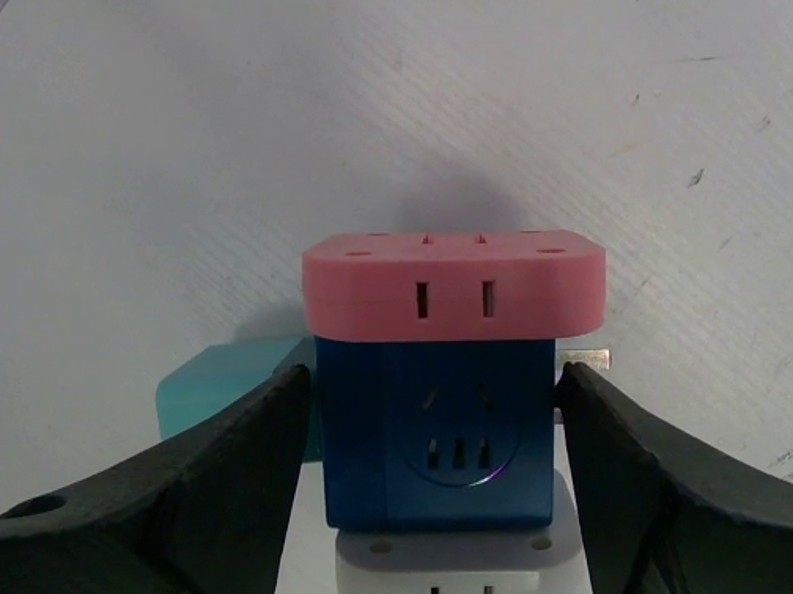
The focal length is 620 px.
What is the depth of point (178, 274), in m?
0.204
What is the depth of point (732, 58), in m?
0.196
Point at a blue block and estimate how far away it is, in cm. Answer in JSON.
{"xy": [438, 428], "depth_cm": 15.1}
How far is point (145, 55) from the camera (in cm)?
19.3
